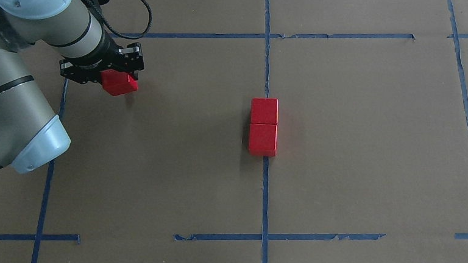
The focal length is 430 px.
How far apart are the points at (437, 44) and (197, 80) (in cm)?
50.4
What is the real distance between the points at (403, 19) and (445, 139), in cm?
26.9
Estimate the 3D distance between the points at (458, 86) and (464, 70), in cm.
3.8
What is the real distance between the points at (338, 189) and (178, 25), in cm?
46.7
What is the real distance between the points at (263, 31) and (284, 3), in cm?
8.3
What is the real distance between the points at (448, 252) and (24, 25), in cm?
75.2
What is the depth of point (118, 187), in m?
0.788
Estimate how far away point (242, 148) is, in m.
0.813
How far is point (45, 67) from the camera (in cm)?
86.5
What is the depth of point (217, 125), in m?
0.828
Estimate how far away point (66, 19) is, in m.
0.553
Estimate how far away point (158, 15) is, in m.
0.913
